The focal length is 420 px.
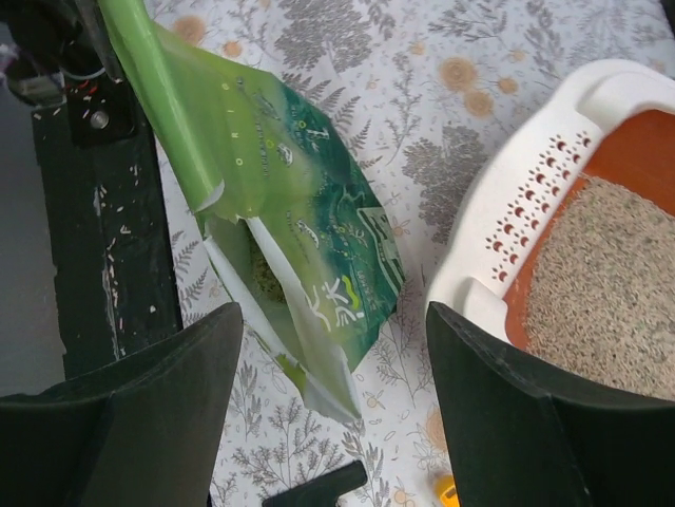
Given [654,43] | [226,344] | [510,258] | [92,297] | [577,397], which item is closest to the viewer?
[577,397]

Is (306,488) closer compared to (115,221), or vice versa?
(306,488)

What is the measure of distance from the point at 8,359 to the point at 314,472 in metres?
0.326

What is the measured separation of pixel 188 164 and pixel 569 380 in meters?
0.124

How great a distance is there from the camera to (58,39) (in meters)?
0.375

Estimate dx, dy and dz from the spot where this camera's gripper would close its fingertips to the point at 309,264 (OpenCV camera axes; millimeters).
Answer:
(-15, -15, 93)

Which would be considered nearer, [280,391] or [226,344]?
[226,344]

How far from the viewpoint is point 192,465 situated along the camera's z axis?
100 mm

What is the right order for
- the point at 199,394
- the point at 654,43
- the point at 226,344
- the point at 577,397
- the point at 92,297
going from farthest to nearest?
the point at 654,43
the point at 92,297
the point at 226,344
the point at 199,394
the point at 577,397

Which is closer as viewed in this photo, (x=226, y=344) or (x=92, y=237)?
(x=226, y=344)

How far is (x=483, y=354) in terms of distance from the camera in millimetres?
95

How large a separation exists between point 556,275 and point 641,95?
0.166m

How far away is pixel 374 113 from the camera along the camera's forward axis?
1.453 ft

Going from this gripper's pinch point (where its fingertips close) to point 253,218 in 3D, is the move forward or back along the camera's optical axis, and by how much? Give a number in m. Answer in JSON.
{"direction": "forward", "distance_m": 0.041}

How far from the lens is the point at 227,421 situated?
39.8 centimetres

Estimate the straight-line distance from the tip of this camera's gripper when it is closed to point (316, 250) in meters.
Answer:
0.107

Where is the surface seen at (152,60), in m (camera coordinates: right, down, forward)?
(-0.060, -0.064, 0.133)

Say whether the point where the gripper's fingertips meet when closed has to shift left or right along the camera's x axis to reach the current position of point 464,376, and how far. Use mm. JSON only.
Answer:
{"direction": "right", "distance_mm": 34}

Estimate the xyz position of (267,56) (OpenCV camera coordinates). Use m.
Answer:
(-0.078, -0.223, 0.456)

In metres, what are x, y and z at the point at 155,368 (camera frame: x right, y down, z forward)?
(-0.038, 0.023, 0.086)

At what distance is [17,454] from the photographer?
5.0 centimetres

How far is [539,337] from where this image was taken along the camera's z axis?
39.2 centimetres

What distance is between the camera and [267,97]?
0.766ft

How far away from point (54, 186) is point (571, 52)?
1.901ft

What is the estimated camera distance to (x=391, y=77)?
0.449m

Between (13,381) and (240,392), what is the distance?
0.231m
